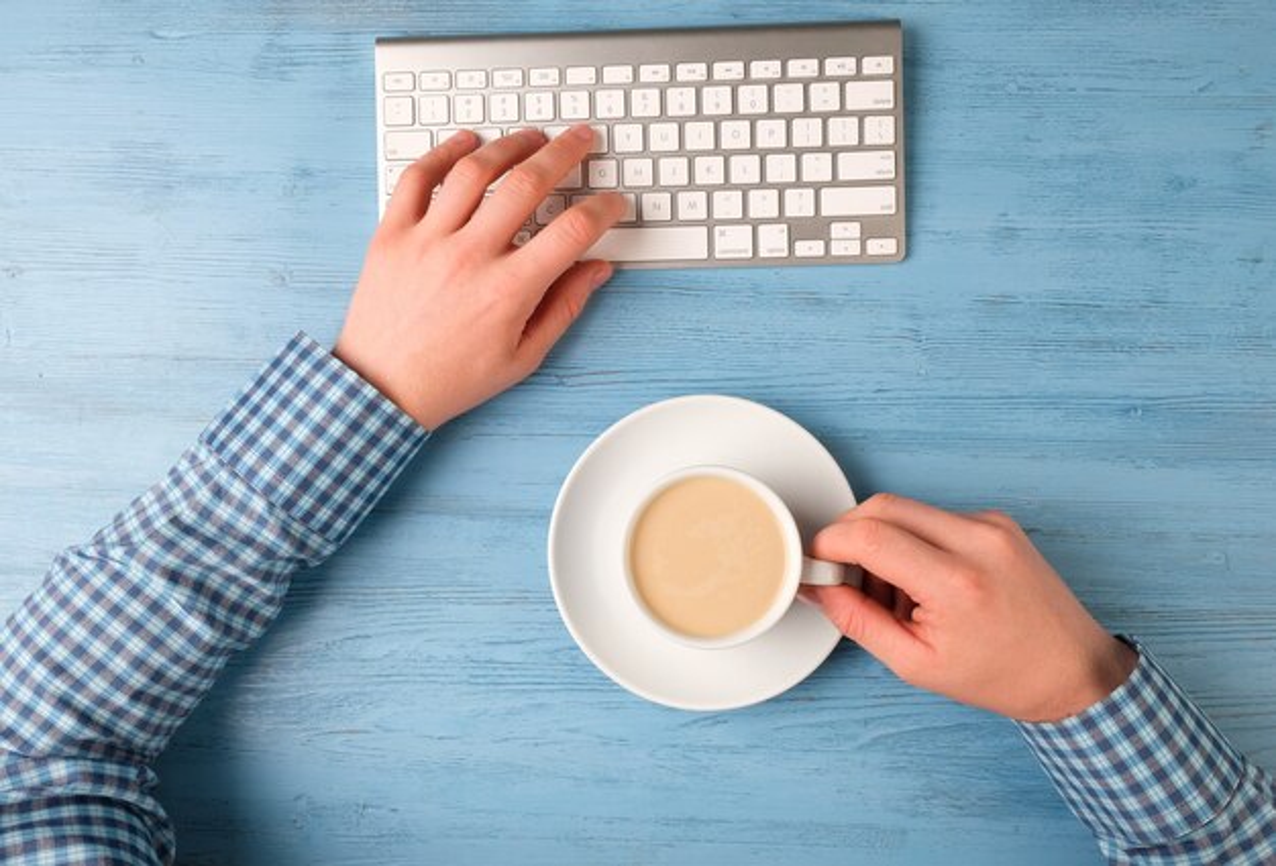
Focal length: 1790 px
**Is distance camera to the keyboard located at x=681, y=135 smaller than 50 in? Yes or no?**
Yes

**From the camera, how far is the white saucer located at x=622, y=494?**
About 36.9 in.

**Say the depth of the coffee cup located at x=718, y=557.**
Estimated at 35.8 in.

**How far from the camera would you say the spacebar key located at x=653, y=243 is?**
Around 37.5 in.

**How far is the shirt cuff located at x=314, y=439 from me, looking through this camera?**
About 36.0 in.

